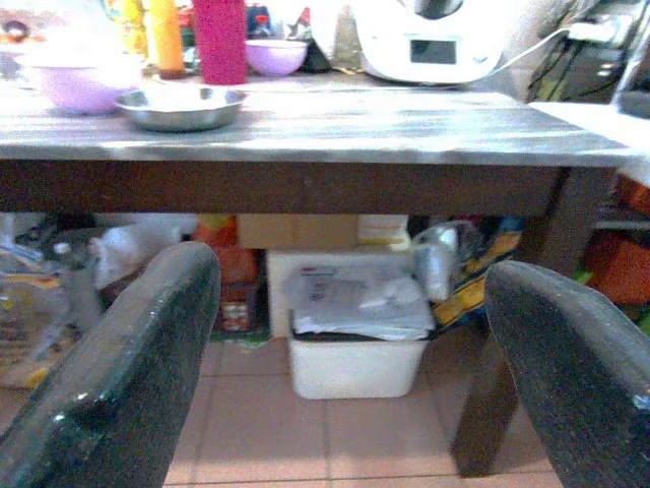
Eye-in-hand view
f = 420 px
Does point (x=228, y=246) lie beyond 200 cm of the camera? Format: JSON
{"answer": false}

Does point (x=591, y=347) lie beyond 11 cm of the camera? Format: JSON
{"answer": false}

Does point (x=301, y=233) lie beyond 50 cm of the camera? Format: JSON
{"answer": true}

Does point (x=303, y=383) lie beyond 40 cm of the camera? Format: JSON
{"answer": true}

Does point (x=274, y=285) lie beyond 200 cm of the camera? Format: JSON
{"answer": false}

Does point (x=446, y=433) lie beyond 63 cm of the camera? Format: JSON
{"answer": true}

